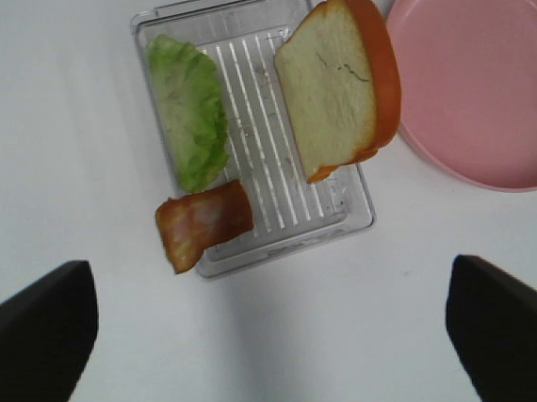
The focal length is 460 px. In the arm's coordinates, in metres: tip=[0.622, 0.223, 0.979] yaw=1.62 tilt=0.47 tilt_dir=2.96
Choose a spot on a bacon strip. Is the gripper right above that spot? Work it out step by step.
Bacon strip: pixel (194, 222)
Where the gripper would land: (227, 236)
Offset right in the picture ≈ -0.024 m
Offset up in the picture ≈ 0.011 m
Picture right, in the arm's axes = (cos(yaw), sin(yaw)) = (cos(1.62), sin(1.62)) = (-0.049, 0.999)
Picture up, in the arm's axes = (-sin(yaw), cos(yaw)) = (-0.999, -0.049)
Move = offset right · picture right + offset up · picture up = -0.024 · (-0.049, 0.999) + 0.011 · (-0.999, -0.049) = (-0.010, -0.025) m
Target = tip + move = (0.622, 0.223) + (-0.010, -0.025) = (0.612, 0.198) m
Distance to move = √((-0.010)² + (-0.025)²) = 0.027 m
Lined up (within 0.02 m)? 0.027 ≥ 0.02, so no
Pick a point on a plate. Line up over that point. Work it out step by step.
Plate: pixel (483, 31)
Where the gripper would land: (227, 236)
Offset right in the picture ≈ 0.221 m
Offset up in the picture ≈ 0.181 m
Picture right, in the arm's axes = (cos(yaw), sin(yaw)) = (cos(1.62), sin(1.62)) = (-0.049, 0.999)
Picture up, in the arm's axes = (-sin(yaw), cos(yaw)) = (-0.999, -0.049)
Move = offset right · picture right + offset up · picture up = 0.221 · (-0.049, 0.999) + 0.181 · (-0.999, -0.049) = (-0.192, 0.212) m
Target = tip + move = (0.622, 0.223) + (-0.192, 0.212) = (0.430, 0.435) m
Distance to move = √((-0.192)² + 0.212²) = 0.286 m
Lined up to begin with (within 0.02 m)? 0.286 ≥ 0.02, so no
